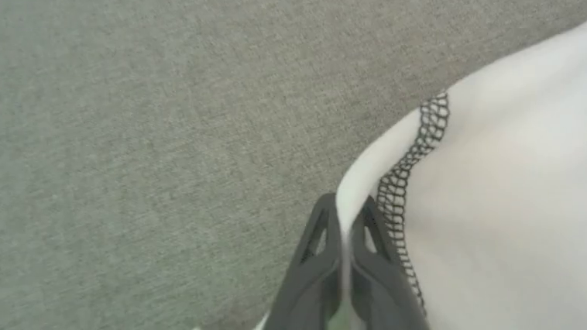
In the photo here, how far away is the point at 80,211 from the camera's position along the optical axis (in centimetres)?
13.6

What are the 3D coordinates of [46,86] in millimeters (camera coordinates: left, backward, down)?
(94, -161, -30)

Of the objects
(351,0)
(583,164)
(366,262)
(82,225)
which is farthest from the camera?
(351,0)

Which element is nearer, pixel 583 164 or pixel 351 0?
pixel 583 164

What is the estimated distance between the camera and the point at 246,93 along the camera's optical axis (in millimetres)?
147

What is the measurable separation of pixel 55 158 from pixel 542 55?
17.2 centimetres

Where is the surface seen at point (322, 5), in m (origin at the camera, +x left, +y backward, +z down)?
(-0.012, -0.162, -0.068)

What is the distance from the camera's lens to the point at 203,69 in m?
0.154

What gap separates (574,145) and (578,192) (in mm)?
16

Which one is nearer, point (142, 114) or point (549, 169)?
point (549, 169)

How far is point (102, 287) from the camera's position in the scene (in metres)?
0.125

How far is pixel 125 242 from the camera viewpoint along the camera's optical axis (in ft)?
0.425

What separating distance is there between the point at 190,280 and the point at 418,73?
108 mm

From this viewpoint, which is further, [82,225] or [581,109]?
[82,225]

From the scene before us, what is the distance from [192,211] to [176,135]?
0.030 meters

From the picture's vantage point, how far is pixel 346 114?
5.42 inches

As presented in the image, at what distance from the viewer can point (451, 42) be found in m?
0.146

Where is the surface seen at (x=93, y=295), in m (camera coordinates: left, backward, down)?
(0.060, -0.124, 0.040)

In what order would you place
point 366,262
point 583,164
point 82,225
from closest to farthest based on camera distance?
point 366,262 → point 583,164 → point 82,225

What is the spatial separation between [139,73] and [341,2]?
86mm

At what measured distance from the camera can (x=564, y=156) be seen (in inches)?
4.35

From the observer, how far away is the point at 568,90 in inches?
4.52

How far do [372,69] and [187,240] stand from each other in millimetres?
90
